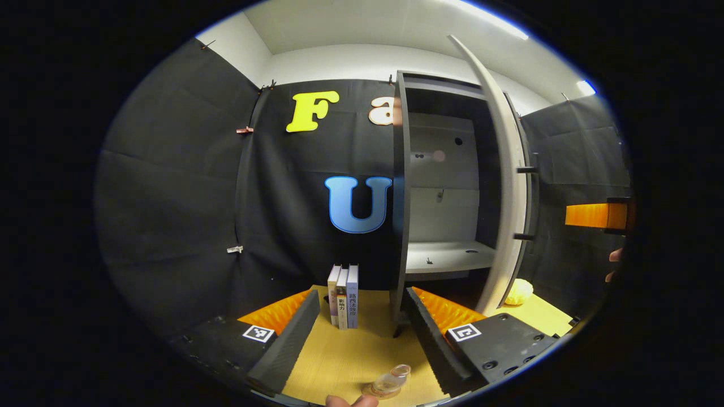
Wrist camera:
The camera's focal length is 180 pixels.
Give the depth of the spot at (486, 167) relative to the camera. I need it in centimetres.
58.1 centimetres
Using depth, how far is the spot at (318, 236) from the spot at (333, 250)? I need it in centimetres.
10.9 centimetres
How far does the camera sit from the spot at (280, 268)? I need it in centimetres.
87.1 centimetres
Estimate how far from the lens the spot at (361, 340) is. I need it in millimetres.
458 millimetres
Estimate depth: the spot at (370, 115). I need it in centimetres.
87.0 centimetres
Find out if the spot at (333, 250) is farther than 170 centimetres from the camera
No
